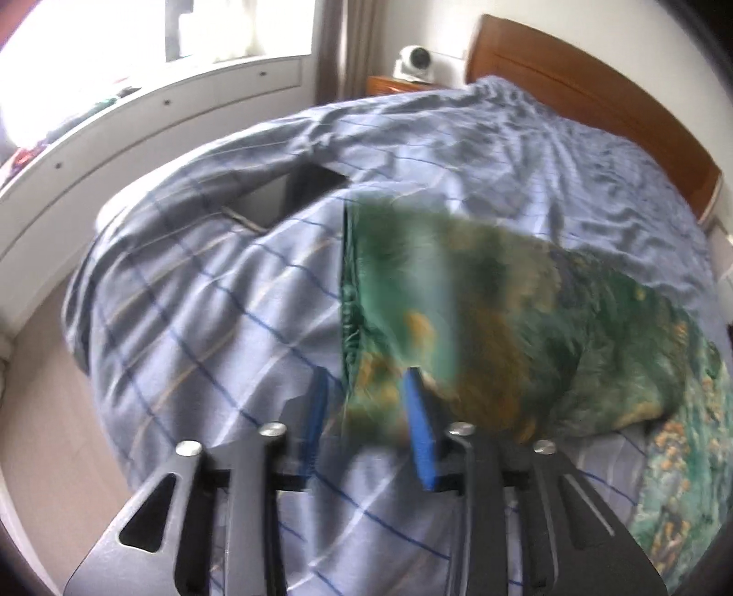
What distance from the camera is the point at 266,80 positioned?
1294mm

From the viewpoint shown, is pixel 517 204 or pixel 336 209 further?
pixel 517 204

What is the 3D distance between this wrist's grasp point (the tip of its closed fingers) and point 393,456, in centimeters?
6.0

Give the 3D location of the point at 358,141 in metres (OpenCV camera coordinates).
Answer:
(-0.007, -0.263, 0.408)

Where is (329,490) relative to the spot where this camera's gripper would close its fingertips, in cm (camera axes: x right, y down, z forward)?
(-1.9, 7.1, 0.3)

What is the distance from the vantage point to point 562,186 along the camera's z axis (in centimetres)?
46.9

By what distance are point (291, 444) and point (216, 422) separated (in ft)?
0.37

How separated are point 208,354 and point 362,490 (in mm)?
134

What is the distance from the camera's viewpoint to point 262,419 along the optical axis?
0.15 m

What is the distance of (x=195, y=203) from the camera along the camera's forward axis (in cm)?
26.5

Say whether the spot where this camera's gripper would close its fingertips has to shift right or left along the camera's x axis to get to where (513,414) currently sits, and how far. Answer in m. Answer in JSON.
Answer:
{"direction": "right", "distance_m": 0.087}

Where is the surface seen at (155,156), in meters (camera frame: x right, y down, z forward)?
(-1.142, -0.803, 1.070)

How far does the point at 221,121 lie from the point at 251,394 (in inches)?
69.48

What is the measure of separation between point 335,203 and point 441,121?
1.335 feet

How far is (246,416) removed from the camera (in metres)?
0.15

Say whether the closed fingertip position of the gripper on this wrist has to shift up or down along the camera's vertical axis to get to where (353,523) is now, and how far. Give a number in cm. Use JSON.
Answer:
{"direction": "down", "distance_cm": 8.9}

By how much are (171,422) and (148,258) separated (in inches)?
6.47

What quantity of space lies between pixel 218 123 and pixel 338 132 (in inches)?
55.10

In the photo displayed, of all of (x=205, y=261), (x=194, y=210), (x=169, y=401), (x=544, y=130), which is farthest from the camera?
(x=544, y=130)

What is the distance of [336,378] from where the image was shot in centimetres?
16.9

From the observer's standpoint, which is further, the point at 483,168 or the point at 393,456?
the point at 483,168

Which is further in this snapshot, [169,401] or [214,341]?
[214,341]

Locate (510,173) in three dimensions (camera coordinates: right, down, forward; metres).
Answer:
(0.268, -0.235, 0.423)

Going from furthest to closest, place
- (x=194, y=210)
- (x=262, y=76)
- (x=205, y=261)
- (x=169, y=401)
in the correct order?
(x=262, y=76) → (x=194, y=210) → (x=205, y=261) → (x=169, y=401)

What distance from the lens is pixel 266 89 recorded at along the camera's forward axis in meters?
1.34

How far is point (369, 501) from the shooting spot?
0.13 m

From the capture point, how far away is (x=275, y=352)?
0.582ft
